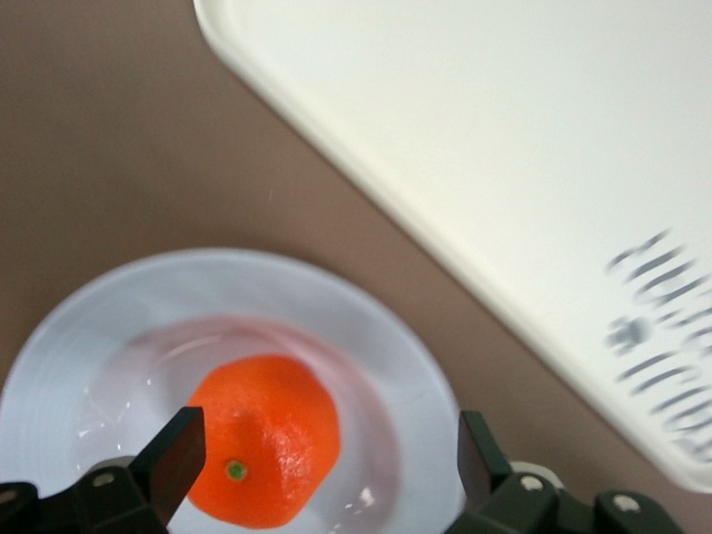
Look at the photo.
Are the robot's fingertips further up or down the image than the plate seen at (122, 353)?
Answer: down
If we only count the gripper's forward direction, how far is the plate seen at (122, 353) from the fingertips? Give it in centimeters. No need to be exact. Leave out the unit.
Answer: 4
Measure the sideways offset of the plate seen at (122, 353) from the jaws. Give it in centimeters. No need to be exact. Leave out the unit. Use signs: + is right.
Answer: -10
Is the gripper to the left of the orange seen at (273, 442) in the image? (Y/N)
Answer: N
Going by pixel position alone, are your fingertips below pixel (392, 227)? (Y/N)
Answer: Y
